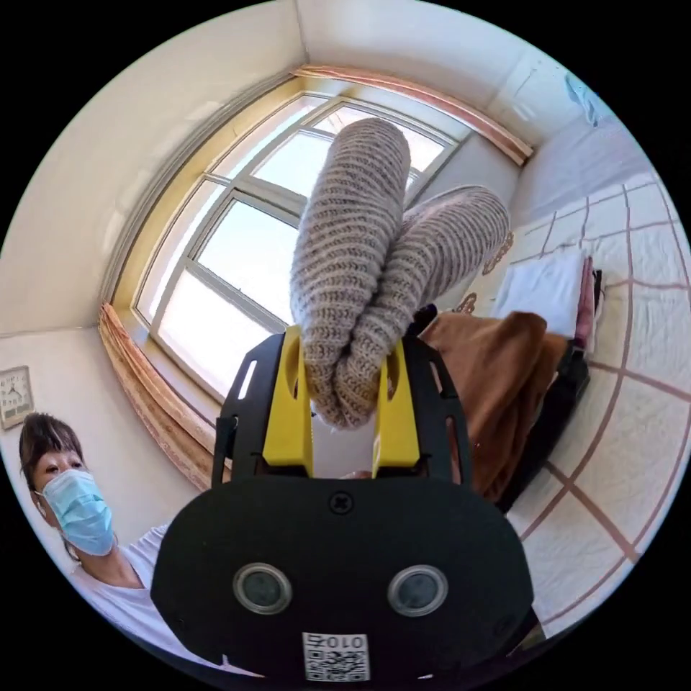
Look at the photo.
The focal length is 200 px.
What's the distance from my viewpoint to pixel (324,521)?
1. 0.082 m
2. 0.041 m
2. 0.041 m

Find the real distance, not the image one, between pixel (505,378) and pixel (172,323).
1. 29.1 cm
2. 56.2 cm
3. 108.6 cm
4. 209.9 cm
4. 209.9 cm

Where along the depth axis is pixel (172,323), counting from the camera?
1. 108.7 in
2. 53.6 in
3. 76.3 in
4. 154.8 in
2. 53.6 in

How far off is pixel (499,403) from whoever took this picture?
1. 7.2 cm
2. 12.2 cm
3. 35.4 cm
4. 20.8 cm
4. 20.8 cm

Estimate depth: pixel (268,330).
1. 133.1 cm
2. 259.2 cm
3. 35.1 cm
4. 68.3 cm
1. 133.1 cm

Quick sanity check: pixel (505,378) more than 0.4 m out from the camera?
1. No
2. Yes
1. No

